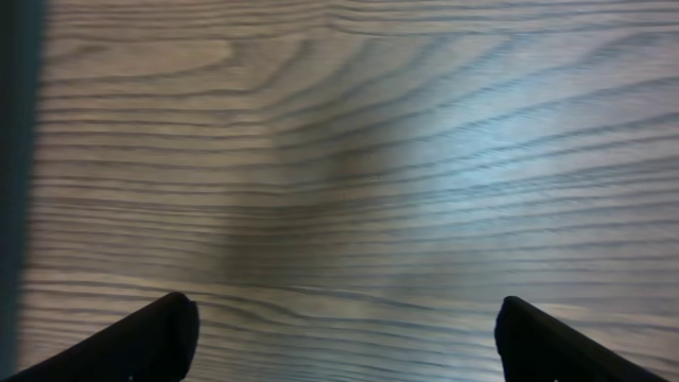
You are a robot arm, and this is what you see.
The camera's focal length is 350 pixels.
The surface at <197, 71> is at a depth of 173 millimeters.
In this image, the depth of the surface at <576, 256> is roughly 150 millimeters.
The distance from the camera to the surface at <634, 44> is 143 millimeters.
The estimated depth of the surface at <212, 168> from the camera is 174 millimeters.
In the real scene, the surface at <251, 70> and the surface at <212, 168> are separated by 52 millimeters, point to point.
In this image, the depth of the surface at <83, 170> is roughly 184 millimeters.
The camera is separated from the surface at <251, 70> by 168 millimeters.
